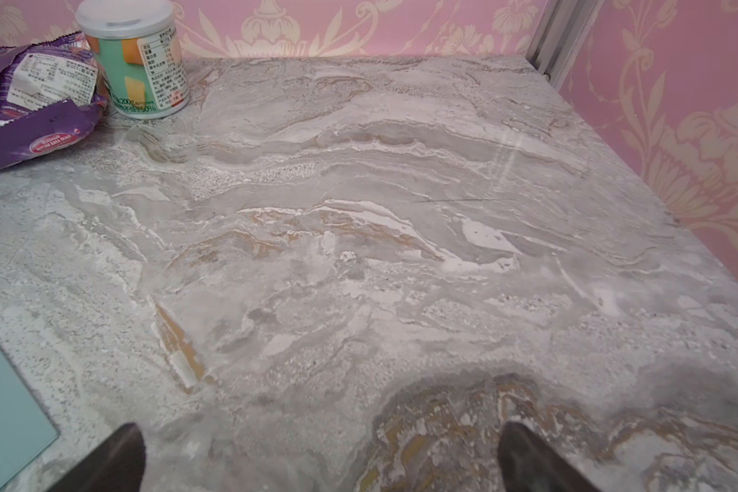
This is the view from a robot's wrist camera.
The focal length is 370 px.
What is the projected distance from the fingertips to the purple snack bag seen at (1, 122) along the approach direction, in cm? Digits only. 17.8
What is the projected distance from the fingertips to the lidded cup seen at (135, 57) along the approach direction, in cm? Digits only. 23.1
Does pointing the jaws straight at the purple snack bag seen at (1, 122) require an upward or a downward shift in the gripper camera image? up
